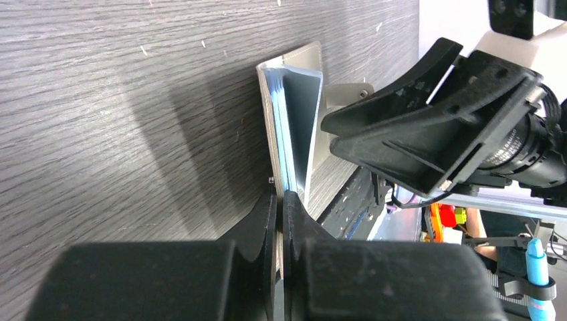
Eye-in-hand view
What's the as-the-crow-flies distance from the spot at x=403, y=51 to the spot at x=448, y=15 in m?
~0.183 metres
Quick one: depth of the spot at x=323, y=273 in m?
It's about 0.037 metres away.
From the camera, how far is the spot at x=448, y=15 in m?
It's about 0.590 metres away.
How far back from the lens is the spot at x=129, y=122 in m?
It's 0.123 metres away.
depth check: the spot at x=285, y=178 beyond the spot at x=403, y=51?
No
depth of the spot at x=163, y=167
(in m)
Roughly 0.138 metres.
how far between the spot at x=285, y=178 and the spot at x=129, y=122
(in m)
Looks like 0.072 metres.
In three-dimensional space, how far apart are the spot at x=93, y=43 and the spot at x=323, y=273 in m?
Just about 0.121 metres.
